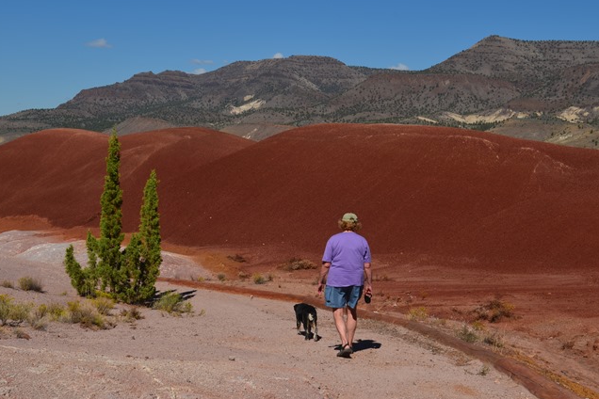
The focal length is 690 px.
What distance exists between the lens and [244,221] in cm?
3698

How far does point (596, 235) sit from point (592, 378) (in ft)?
56.4

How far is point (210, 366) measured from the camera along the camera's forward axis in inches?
293

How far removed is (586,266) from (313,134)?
1001 inches

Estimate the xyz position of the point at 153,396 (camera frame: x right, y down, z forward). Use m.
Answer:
(-1.26, 1.71, 5.95)

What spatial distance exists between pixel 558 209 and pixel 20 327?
79.3 ft

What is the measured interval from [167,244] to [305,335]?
87.5 feet

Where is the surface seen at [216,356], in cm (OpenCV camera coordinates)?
(-106, 199, 872)

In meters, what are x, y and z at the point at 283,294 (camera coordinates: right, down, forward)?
(-0.48, 2.75, 19.99)

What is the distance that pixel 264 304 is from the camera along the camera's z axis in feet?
58.7

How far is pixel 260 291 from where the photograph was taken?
21.0m

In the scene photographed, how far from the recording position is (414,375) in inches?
339

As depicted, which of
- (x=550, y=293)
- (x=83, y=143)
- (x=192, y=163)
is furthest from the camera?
(x=83, y=143)

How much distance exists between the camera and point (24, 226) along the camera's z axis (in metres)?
49.2

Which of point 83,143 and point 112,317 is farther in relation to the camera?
point 83,143

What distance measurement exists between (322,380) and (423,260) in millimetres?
20205

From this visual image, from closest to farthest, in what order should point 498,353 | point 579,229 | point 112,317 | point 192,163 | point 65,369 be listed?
point 65,369 < point 498,353 < point 112,317 < point 579,229 < point 192,163

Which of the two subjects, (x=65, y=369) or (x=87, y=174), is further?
(x=87, y=174)

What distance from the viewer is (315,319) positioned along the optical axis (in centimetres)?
1118

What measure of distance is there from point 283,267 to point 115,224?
12778 millimetres

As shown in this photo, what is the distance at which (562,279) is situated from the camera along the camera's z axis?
21651 millimetres

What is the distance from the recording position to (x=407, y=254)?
28527 millimetres

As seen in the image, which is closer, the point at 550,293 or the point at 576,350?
the point at 576,350
